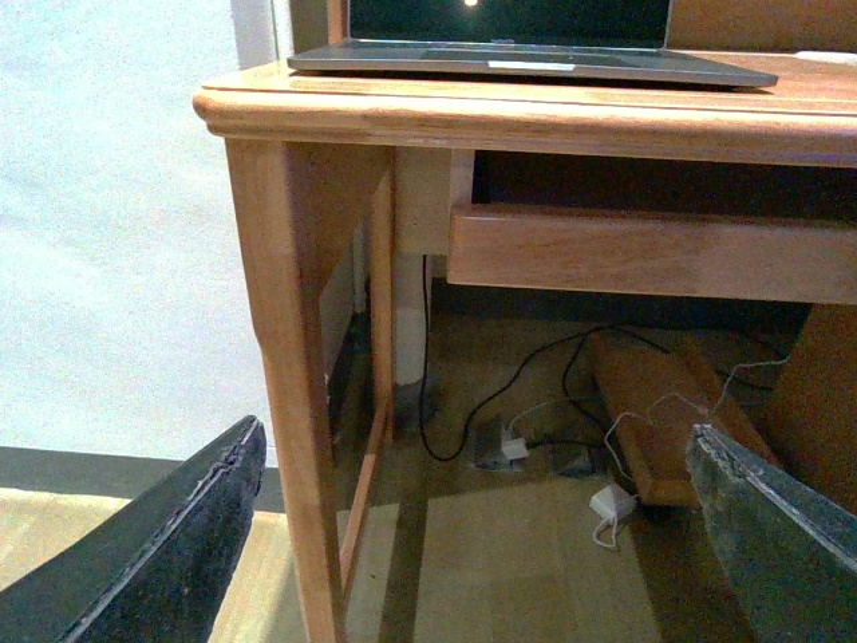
Q: What direction, left or right, puts the gripper in line with the table leg at <296, 389>?
A: Left.
Q: How far past the fingertips, in the pointing direction, is the table leg at <296, 389>?
A: Roughly 252 millimeters.
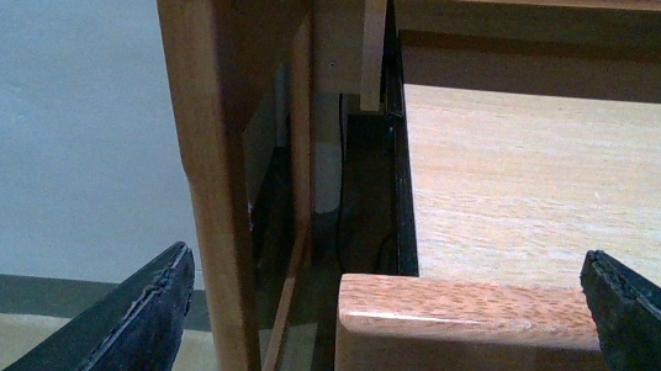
Q: What direction, left or right, puts the gripper in line with the desk leg at <215, 179>?
A: Left.
Q: How far past the fingertips, in the pointing direction, is the desk leg at <215, 179>?
A: Roughly 247 millimeters.
